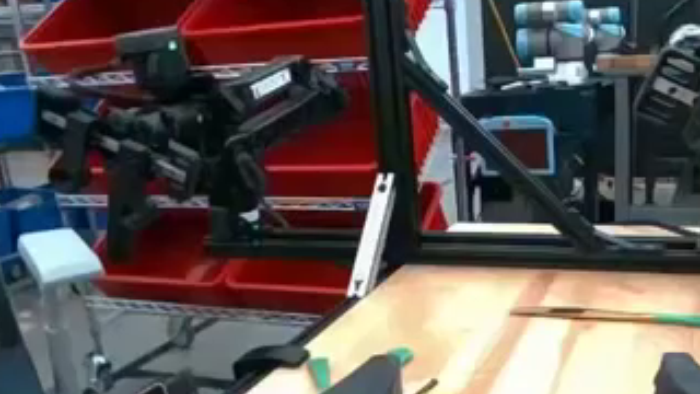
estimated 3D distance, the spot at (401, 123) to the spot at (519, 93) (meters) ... 2.34
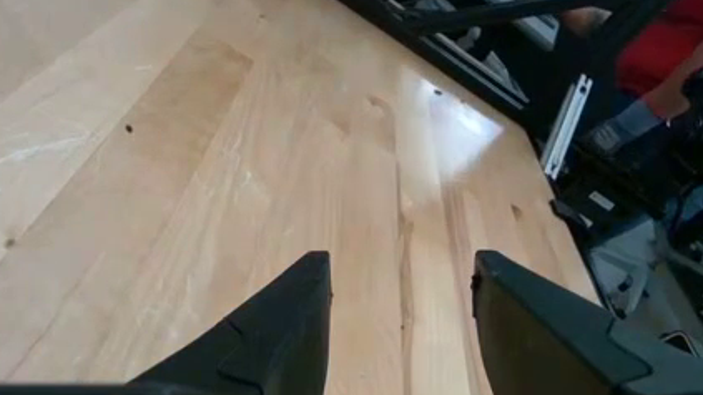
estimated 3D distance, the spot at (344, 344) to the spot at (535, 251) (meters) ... 0.27
